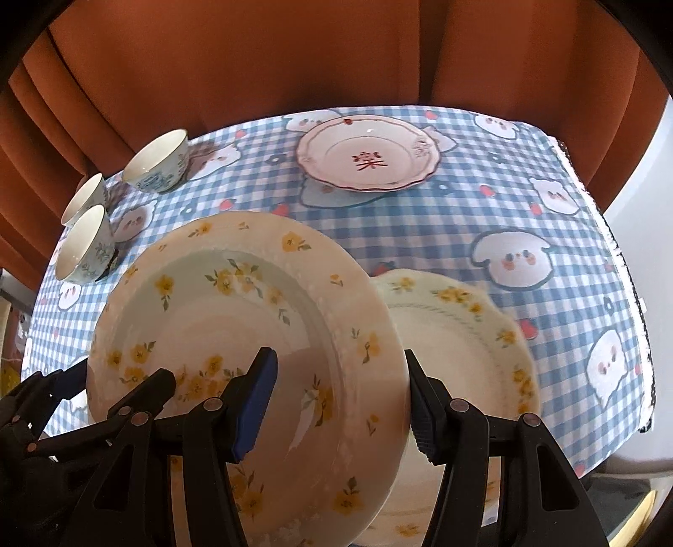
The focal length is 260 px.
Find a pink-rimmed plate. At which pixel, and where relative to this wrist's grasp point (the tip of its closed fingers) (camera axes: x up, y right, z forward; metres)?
(366, 156), offset (0.214, 0.042, 0.183)

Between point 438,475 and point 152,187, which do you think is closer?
point 438,475

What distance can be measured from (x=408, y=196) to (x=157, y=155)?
1.348ft

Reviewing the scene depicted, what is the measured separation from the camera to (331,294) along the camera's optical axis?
11.4 centimetres

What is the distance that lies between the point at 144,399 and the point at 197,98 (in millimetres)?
494

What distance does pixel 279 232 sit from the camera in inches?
5.11

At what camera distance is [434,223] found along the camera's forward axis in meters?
0.26

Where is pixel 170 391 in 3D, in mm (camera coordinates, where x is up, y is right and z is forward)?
(-58, -94, 118)

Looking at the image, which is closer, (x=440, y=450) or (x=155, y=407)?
(x=440, y=450)

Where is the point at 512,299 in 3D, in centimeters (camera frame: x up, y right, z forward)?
(-1.0, 17.9, 21.7)

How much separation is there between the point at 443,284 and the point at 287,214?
0.19 meters

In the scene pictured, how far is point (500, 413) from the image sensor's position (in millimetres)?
158

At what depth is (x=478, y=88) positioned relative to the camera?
0.32m

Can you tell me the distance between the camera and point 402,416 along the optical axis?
8.7 cm

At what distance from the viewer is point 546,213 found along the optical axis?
0.26 metres

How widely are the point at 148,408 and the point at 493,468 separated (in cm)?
23.6

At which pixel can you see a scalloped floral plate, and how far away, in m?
(463, 320), 0.192 m

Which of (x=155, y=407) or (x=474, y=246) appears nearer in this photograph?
(x=155, y=407)

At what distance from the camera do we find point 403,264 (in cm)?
24.1
